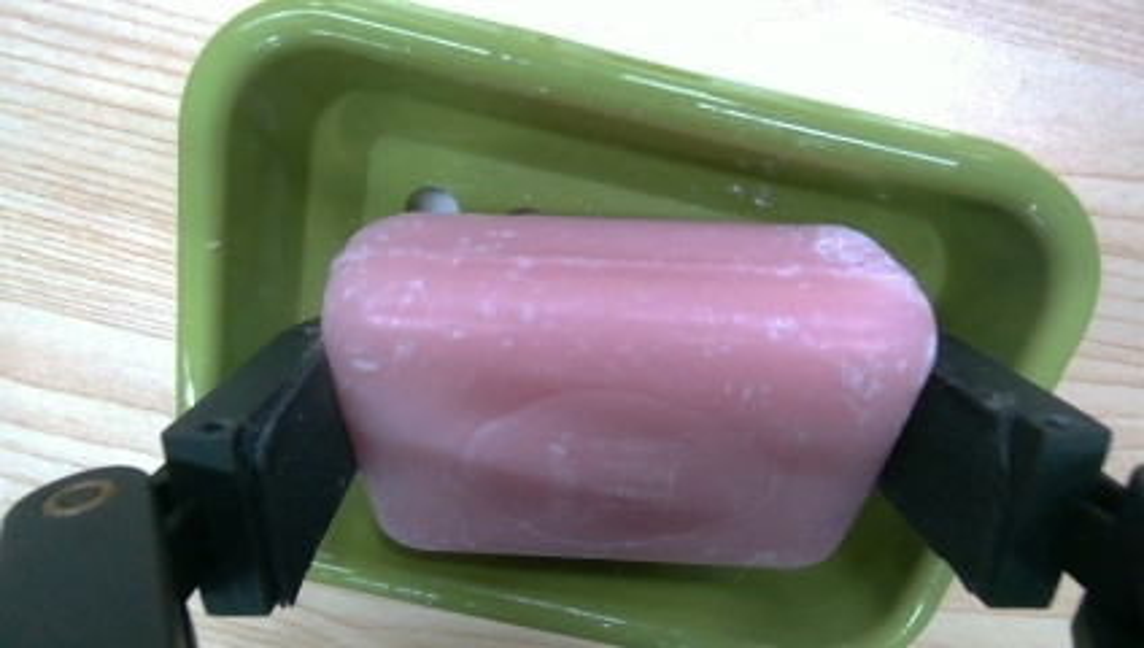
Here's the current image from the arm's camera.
Operator: With axes x right, y down, z forward, give the vector in inches that goes from the camera to the pink soap bar.
Robot: 0.3, 0.3, 2.7
